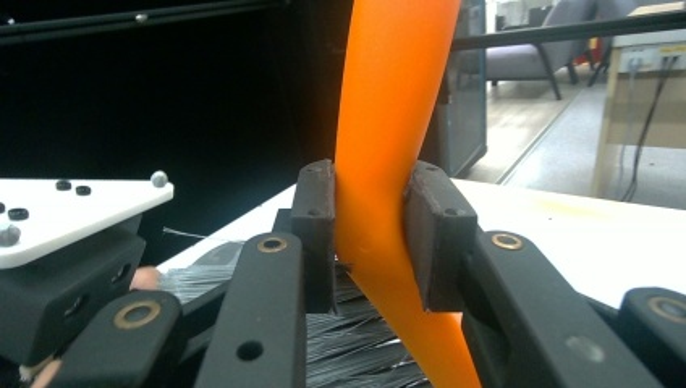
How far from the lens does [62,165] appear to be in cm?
87.1

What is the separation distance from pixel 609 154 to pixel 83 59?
1.74 meters

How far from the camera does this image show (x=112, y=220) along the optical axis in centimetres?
11.3

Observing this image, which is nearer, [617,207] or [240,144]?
[617,207]

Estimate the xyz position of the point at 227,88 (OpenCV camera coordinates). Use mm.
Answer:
(-392, -368, 1202)

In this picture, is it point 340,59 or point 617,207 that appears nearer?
point 617,207

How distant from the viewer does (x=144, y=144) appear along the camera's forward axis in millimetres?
1015

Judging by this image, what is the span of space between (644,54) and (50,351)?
159.1 cm

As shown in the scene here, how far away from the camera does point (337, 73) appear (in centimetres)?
142.4

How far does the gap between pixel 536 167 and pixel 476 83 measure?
600mm

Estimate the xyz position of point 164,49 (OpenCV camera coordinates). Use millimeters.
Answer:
(-516, -424, 1014)

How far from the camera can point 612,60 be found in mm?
1225

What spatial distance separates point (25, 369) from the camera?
0.10m

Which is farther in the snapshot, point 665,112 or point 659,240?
point 665,112

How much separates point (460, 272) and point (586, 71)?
428.2 cm

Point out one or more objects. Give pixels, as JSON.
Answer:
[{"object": "orange handle", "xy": [389, 122]}]

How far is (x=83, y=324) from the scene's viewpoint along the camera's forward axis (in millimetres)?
119

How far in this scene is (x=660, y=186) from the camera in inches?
55.34
